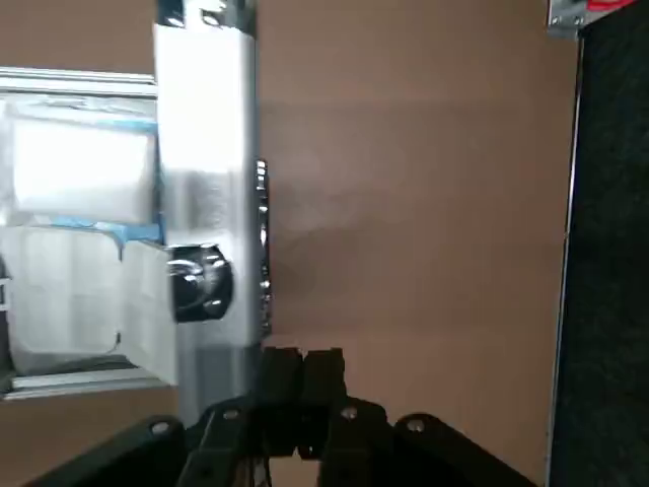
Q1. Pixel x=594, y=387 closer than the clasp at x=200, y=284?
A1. No.

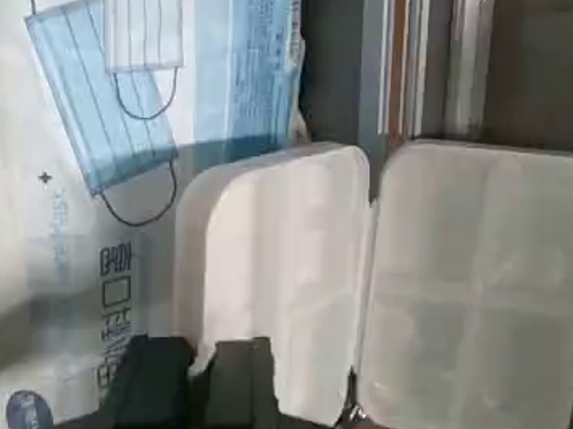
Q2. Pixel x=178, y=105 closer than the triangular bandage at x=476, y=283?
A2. Yes.

